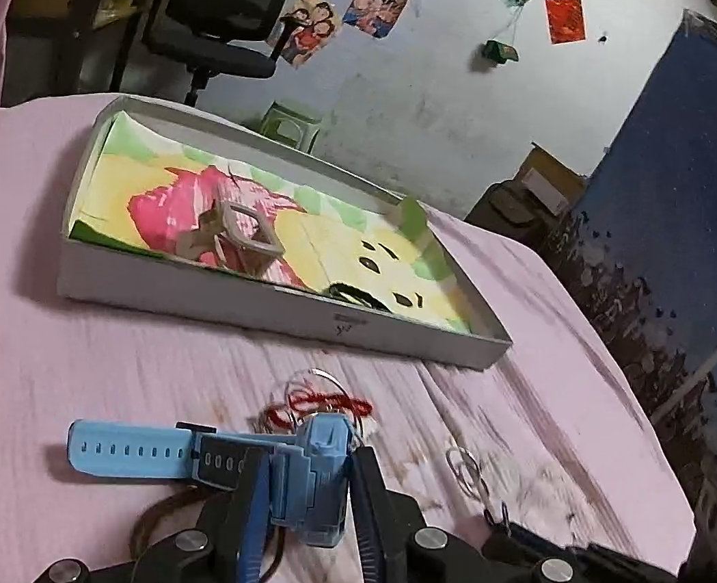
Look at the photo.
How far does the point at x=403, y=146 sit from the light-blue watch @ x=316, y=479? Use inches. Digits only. 97.8
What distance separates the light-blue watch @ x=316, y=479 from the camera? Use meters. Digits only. 0.108
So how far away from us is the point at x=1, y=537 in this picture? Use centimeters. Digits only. 7.7
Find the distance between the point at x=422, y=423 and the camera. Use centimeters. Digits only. 25.3
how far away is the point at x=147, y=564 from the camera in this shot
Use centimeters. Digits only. 5.6
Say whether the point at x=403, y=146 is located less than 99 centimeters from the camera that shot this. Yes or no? No.
